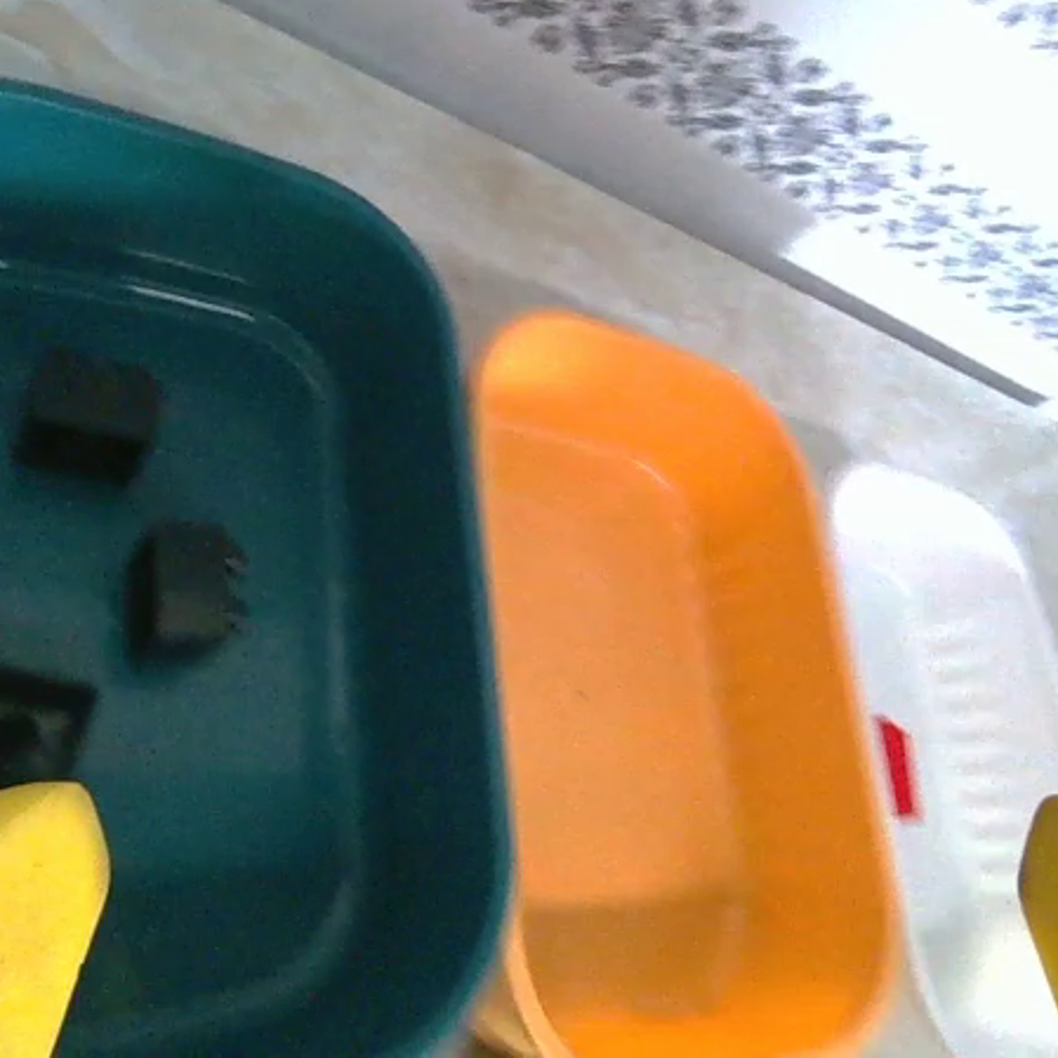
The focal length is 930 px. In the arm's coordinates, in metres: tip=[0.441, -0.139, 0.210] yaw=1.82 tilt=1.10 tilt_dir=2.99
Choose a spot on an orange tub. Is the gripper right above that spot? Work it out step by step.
Orange tub: pixel (703, 910)
Going straight down, the gripper lands at: (86, 937)
Offset right in the picture ~ 0.214 m
Offset up in the picture ~ 0.020 m
Picture right, in the arm's axes = (cos(yaw), sin(yaw)) = (cos(1.82), sin(1.82)) = (-0.247, 0.969)
Picture up, in the arm's axes = (-sin(yaw), cos(yaw)) = (-0.969, -0.247)
Move = offset right * picture right + offset up * picture up = 0.214 * (-0.247, 0.969) + 0.020 * (-0.969, -0.247) = (-0.072, 0.202) m
Goal = tip + move = (0.441, -0.139) + (-0.072, 0.202) = (0.369, 0.063) m
Distance to move = sqrt((-0.072)**2 + 0.202**2) = 0.214 m
Lined up (within 0.02 m)? 0.214 >= 0.02, so no
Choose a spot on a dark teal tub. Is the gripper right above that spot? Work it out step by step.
Dark teal tub: pixel (295, 785)
Going straight down, the gripper lands at: (86, 937)
Offset right in the picture ~ 0.047 m
Offset up in the picture ~ 0.043 m
Picture right, in the arm's axes = (cos(yaw), sin(yaw)) = (cos(1.82), sin(1.82)) = (-0.247, 0.969)
Picture up, in the arm's axes = (-sin(yaw), cos(yaw)) = (-0.969, -0.247)
Move = offset right * picture right + offset up * picture up = 0.047 * (-0.247, 0.969) + 0.043 * (-0.969, -0.247) = (-0.053, 0.035) m
Goal = tip + move = (0.441, -0.139) + (-0.053, 0.035) = (0.388, -0.104) m
Distance to move = sqrt((-0.053)**2 + 0.035**2) = 0.064 m
Lined up (within 0.02 m)? 0.064 >= 0.02, so no
